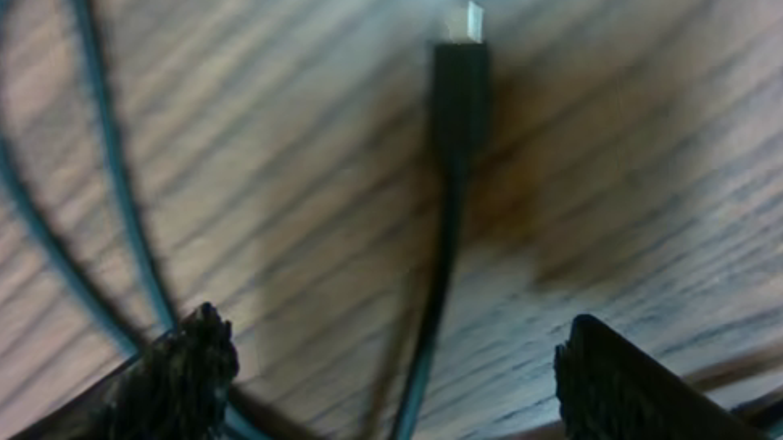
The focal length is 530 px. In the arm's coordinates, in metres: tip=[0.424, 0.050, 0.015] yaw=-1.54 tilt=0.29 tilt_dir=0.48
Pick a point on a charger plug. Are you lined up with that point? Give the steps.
Charger plug: at (458, 87)
Where the gripper would land: (416, 290)
Error right in the picture ≈ 0.008 m
Error up in the picture ≈ 0.045 m
Picture right, in the arm's axes = (cos(yaw), sin(yaw)) = (cos(-1.54), sin(-1.54)) = (0.031, -1.000)
Picture up, in the arm's axes = (-sin(yaw), cos(yaw)) = (1.000, 0.031)
Move = error right × picture right + error up × picture up = 0.008 × (0.031, -1.000) + 0.045 × (1.000, 0.031) = (0.045, -0.007) m
New position = tip + move = (0.424, 0.050) + (0.045, -0.007) = (0.469, 0.043) m
Distance to move = √(0.045² + (-0.007)²) = 0.046 m
Lined up (within 0.02 m)? 0.046 ≥ 0.02, so no
